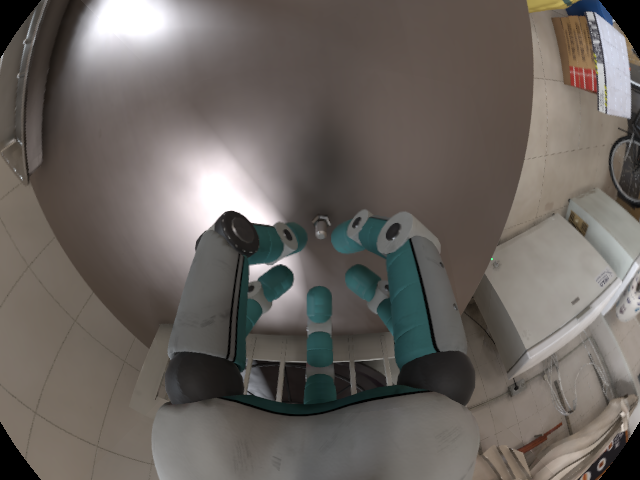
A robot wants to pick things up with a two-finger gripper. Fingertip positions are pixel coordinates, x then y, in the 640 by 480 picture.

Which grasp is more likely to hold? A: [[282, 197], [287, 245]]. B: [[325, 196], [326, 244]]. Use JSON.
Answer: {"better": "B", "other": "misses"}

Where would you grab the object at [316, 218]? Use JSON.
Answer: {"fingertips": [[302, 222], [338, 221]]}

